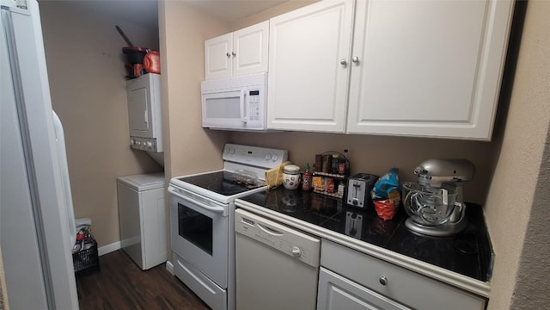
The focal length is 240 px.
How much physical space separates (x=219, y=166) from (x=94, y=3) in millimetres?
1748

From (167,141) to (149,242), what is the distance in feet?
3.14

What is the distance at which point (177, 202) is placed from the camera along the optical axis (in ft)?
6.12

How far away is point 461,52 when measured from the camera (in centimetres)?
98

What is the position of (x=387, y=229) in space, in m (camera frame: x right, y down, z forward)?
(0.55, 0.36, 1.15)

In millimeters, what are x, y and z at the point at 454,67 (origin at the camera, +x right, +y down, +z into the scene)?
(765, -373, 1005)

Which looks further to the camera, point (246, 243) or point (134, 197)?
point (134, 197)

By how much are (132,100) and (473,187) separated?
9.21 feet

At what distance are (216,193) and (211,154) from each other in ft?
2.52

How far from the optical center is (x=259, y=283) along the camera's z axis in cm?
141

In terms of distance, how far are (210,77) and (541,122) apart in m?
1.98

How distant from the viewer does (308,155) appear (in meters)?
1.90

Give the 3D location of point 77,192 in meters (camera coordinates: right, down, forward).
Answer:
(-1.89, 0.36, 2.25)

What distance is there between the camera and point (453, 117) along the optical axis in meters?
1.02

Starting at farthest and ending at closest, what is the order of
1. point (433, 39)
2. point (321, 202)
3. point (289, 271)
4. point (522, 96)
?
1. point (321, 202)
2. point (289, 271)
3. point (433, 39)
4. point (522, 96)

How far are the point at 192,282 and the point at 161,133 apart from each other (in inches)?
50.1

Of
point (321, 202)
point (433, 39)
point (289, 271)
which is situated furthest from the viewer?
point (321, 202)

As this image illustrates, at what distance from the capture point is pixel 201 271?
1757 mm

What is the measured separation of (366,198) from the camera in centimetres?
138

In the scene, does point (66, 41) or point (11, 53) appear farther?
point (66, 41)

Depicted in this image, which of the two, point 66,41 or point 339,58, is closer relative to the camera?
point 339,58

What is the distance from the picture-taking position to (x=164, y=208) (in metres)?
2.22

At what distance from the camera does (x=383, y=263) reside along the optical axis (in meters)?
0.96
